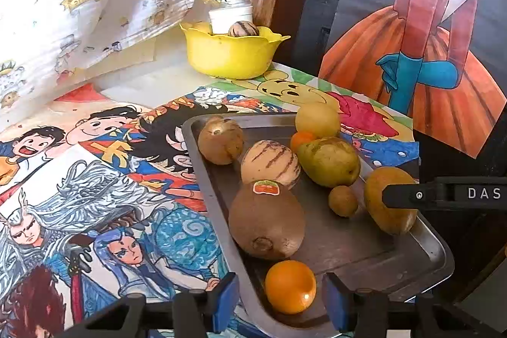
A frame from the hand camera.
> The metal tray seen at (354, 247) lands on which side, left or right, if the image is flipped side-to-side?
left
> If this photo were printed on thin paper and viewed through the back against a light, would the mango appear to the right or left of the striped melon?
left
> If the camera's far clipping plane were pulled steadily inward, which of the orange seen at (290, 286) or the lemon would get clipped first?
the lemon
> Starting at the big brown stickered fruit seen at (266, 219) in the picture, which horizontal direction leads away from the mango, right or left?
left
